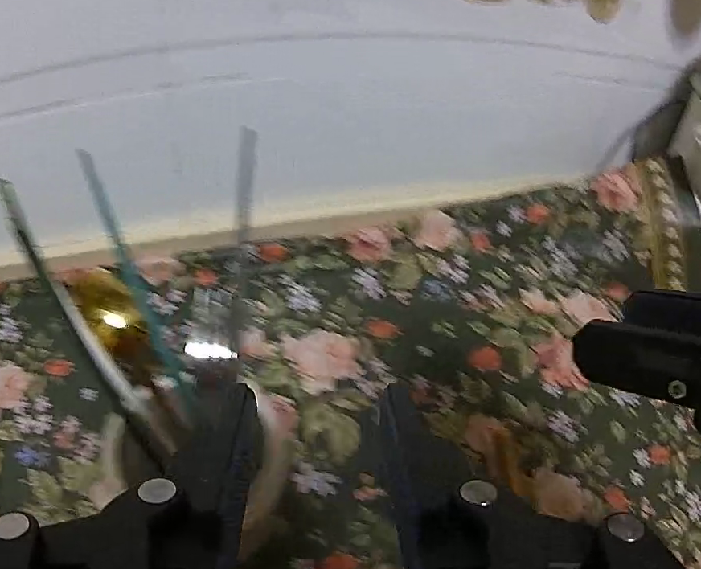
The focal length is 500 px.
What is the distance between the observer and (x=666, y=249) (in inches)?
16.75

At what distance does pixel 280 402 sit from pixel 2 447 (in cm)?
21.7

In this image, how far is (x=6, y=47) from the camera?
24.9 cm

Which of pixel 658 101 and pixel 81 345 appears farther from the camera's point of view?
pixel 658 101

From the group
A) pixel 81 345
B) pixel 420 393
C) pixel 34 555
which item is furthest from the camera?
pixel 420 393

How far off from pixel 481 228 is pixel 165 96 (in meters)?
0.312

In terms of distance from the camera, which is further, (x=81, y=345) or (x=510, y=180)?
(x=510, y=180)

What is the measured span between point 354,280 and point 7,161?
1.015 ft

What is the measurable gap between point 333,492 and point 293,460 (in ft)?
0.114

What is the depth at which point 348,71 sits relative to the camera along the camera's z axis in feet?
1.171

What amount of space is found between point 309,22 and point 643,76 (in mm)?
377

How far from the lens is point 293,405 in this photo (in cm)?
34.5

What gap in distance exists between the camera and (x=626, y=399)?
0.364m

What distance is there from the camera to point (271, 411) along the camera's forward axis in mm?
244

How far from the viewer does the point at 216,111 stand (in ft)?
1.138

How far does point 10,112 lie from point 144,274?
18.2 centimetres

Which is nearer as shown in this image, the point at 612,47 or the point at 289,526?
the point at 289,526

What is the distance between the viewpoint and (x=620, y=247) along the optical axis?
1.455 feet

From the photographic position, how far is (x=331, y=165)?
0.416 metres

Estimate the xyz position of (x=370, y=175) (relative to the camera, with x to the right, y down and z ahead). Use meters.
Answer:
(0.019, -0.098, 0.437)

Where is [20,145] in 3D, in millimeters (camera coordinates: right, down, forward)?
(-249, -106, 303)

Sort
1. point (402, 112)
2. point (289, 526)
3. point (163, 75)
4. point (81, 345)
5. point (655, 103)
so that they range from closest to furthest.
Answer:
point (81, 345), point (289, 526), point (163, 75), point (402, 112), point (655, 103)

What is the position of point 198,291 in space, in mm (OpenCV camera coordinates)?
(-131, 6, 413)
